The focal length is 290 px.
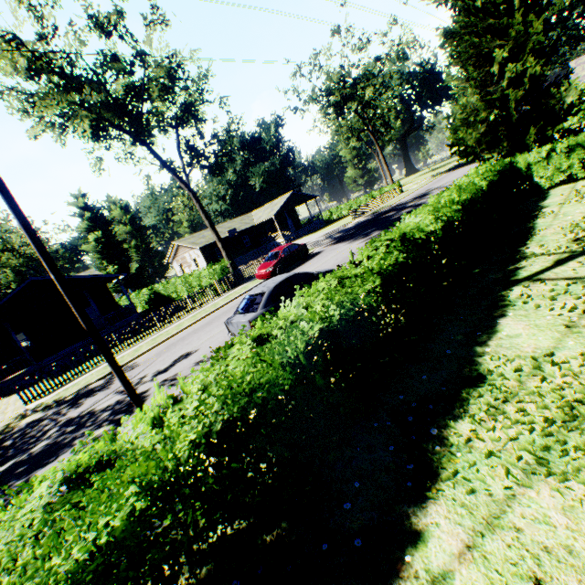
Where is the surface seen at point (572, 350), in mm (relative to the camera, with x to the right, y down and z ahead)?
(4119, 853, 4301)

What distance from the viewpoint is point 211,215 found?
216 feet

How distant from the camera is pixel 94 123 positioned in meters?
22.8

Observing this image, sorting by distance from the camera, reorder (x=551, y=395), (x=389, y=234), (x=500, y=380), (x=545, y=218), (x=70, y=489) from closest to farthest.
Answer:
(x=70, y=489)
(x=551, y=395)
(x=500, y=380)
(x=389, y=234)
(x=545, y=218)

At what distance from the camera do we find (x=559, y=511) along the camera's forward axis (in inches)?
105

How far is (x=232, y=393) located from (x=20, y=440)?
12.3 m

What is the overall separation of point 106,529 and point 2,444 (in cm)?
1308

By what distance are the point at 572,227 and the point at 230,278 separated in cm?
1953

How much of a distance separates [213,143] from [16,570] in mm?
29366

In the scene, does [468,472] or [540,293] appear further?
[540,293]

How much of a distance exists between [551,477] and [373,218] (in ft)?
92.2

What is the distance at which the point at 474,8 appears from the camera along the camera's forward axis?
52.3 feet

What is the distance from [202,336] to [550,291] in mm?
12283

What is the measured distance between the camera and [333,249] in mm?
21438

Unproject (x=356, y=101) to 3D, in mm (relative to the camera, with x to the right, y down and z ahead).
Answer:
(8510, -25167, 38625)

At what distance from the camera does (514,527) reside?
2701 millimetres

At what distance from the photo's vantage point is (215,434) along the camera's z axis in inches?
113

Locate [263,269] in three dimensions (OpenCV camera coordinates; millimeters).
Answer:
(-1984, -1606, 20156)

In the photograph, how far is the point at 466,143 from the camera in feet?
58.9

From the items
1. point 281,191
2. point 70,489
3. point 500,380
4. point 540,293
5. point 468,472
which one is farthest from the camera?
point 281,191

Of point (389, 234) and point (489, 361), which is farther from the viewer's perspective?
point (389, 234)

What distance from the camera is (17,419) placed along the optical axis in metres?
13.0
